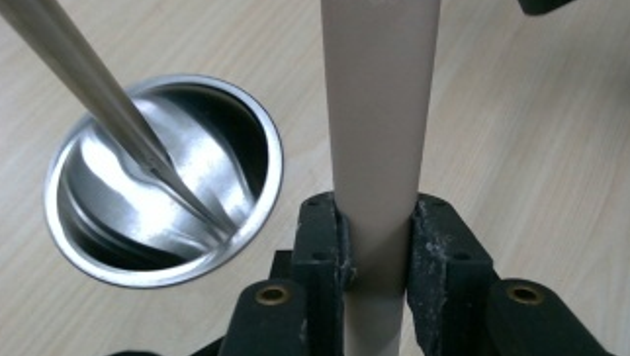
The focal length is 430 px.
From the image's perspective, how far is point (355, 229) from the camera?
9.4 cm

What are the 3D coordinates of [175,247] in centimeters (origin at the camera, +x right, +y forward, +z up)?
(-8.0, 24.6, -4.0)

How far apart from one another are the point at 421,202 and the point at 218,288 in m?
0.17

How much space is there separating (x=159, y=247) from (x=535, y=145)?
0.783ft

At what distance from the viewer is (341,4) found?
65 mm

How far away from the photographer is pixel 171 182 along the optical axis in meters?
0.26

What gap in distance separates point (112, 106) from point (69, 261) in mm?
107

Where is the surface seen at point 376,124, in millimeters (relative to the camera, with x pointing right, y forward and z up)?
(11, 76, 10)

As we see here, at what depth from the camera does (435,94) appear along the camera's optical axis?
0.29m

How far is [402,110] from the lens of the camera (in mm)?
75

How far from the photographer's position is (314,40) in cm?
31.8

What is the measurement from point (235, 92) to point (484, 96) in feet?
0.55

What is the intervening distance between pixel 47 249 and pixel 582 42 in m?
0.38

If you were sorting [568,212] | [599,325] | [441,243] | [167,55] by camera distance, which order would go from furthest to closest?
[167,55] > [568,212] > [599,325] > [441,243]

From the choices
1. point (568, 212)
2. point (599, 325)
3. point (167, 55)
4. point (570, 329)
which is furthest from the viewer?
point (167, 55)

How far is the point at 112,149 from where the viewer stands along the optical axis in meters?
0.28

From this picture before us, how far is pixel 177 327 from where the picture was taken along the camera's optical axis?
0.751ft

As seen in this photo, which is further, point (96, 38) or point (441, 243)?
point (96, 38)

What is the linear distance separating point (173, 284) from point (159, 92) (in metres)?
0.14

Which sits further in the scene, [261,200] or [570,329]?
[261,200]

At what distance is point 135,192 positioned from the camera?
26.3 cm

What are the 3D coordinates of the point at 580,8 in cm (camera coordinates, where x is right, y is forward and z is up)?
(20.2, 31.6, 12.9)

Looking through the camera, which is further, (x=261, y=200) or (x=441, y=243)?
(x=261, y=200)
